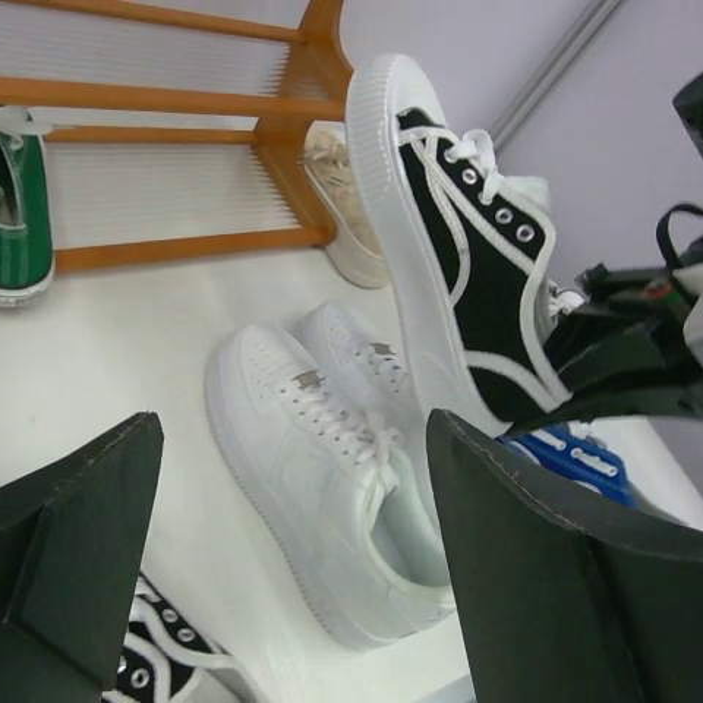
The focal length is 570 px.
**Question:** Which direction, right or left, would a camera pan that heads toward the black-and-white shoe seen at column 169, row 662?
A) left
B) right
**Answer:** A

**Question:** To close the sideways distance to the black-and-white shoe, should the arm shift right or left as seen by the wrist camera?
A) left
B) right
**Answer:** A

